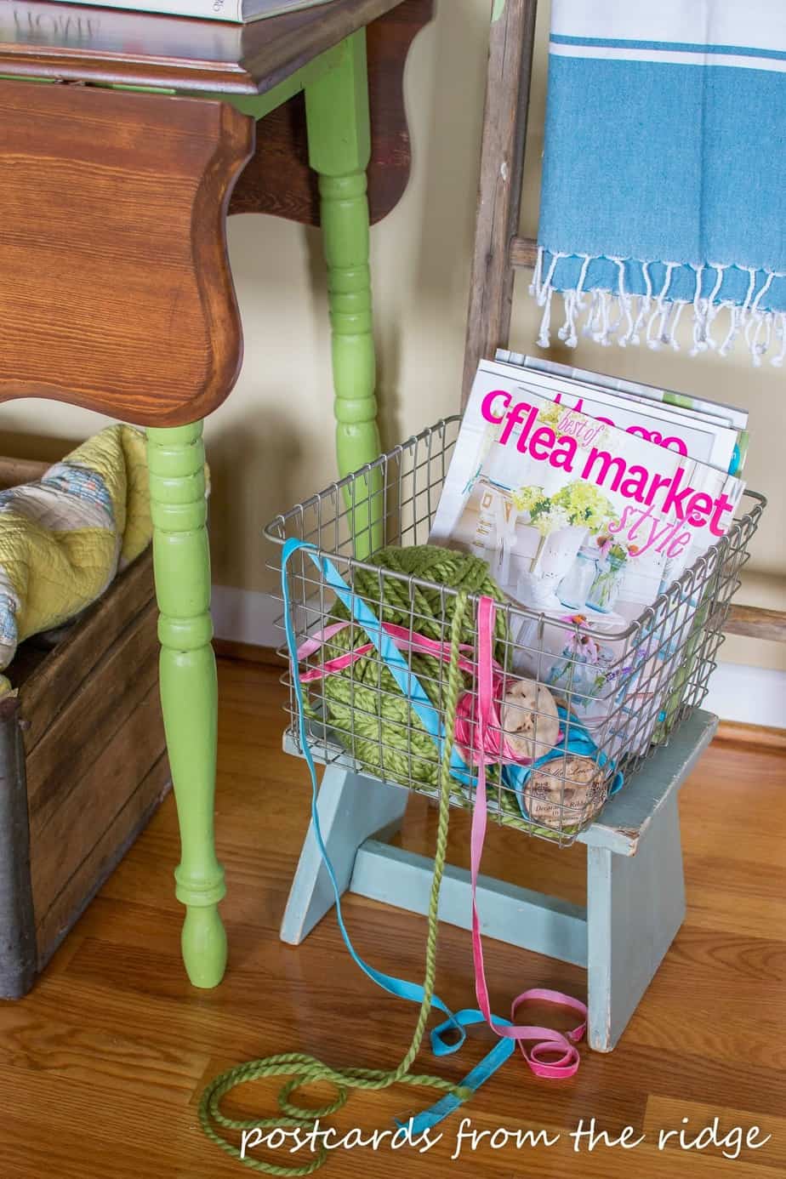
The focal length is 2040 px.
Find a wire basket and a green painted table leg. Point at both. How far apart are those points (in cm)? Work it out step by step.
Wire basket: at (529, 646), depth ≈ 156.9 cm
Green painted table leg: at (190, 681), depth ≈ 156.3 cm
Difference across the image ≈ 26.2 cm
Depth difference = 156.9 − 156.3 = 0.6 cm
Distance = √(difference across the image² + depth difference²) = √(26.2² + 0.6²) = 26.2 cm
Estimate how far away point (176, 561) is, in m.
1.508
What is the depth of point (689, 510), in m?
1.603
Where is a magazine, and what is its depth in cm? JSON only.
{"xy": [578, 538], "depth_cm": 163.1}
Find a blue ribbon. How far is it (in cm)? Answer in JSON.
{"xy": [437, 737], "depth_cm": 151.4}
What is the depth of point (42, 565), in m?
1.659
